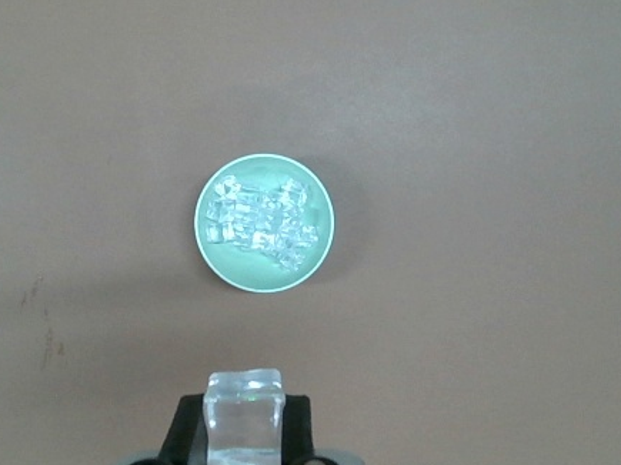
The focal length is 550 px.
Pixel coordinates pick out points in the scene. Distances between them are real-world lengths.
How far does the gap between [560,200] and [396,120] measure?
0.195 meters

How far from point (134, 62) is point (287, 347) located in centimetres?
34.1

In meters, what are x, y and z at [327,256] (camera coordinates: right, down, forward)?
(0.017, 0.025, 0.590)

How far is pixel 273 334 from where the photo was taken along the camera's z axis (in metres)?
0.596

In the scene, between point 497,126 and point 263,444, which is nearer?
point 263,444

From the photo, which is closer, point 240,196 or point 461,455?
point 240,196

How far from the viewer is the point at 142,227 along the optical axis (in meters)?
0.577

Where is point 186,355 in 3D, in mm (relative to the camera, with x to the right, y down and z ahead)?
(-135, 134, 593)

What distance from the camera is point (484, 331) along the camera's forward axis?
60.8 centimetres

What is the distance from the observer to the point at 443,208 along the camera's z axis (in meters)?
0.592

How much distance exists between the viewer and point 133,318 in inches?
23.06

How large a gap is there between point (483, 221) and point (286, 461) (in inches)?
20.13

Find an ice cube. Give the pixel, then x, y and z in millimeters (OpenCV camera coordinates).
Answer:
(244, 422), at (-18, 52, 150)

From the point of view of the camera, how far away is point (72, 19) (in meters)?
0.551

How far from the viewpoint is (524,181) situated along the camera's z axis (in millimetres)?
594

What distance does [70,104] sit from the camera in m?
0.560

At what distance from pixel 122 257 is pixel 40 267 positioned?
0.089 m

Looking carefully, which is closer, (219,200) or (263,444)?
(263,444)
